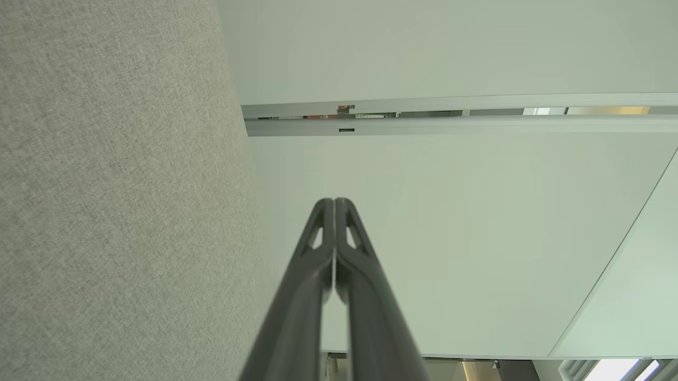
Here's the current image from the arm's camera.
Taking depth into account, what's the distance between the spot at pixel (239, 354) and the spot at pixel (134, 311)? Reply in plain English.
I get 18.6 cm.
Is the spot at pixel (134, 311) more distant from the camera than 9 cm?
yes
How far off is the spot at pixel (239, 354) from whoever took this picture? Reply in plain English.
I'd say 34.2 cm.
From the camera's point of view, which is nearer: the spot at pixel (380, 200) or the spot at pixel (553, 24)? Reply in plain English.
The spot at pixel (553, 24) is nearer the lens.
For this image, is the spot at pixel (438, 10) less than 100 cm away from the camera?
yes
